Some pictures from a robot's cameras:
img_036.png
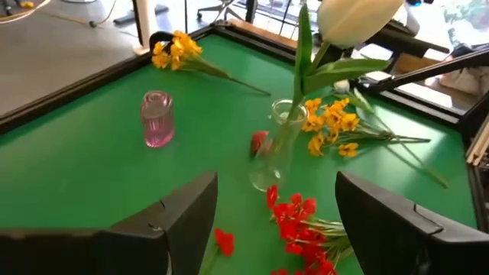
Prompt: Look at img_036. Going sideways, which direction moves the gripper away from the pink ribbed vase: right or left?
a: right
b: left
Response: a

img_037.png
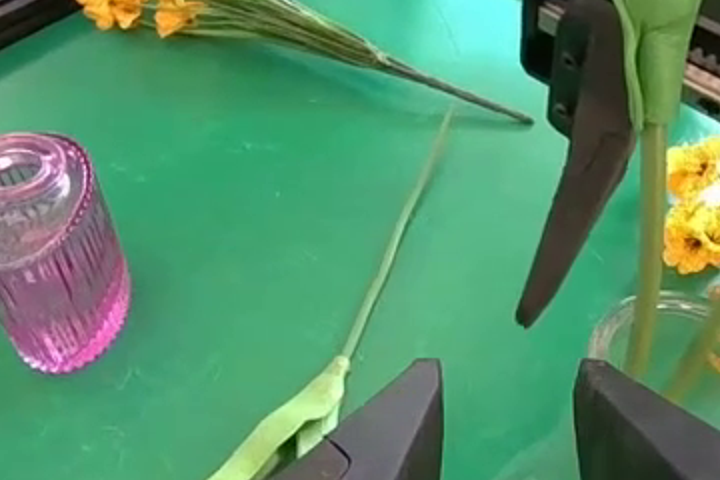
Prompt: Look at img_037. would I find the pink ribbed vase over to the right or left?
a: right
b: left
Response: b

